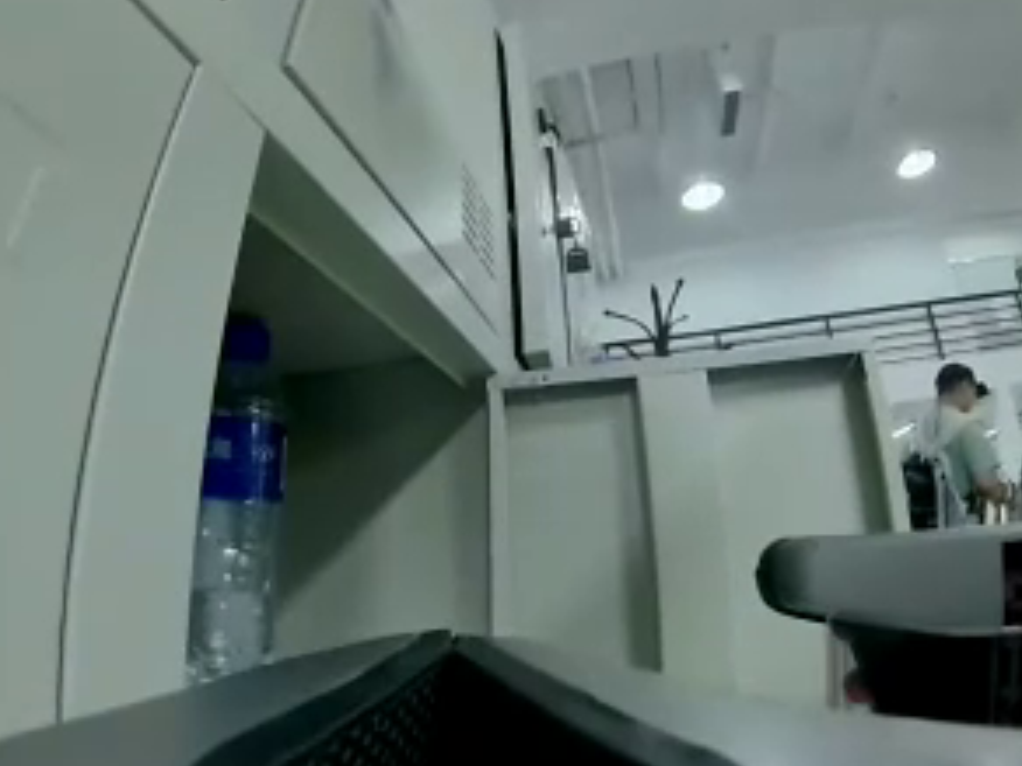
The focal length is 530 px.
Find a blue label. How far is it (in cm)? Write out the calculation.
Position in the image: (239, 445)
Edge pixels: (242, 502), (246, 419)
Span in the image = √((246 - 242)² + (502 - 419)²) = 83 px
True span ≈ 4.9 cm
Depth = focal length × true span / span in the image = 530 × 4.9 / 83 = 31.3 cm
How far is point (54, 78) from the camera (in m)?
0.082
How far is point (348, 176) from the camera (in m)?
0.195
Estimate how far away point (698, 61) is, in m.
3.351
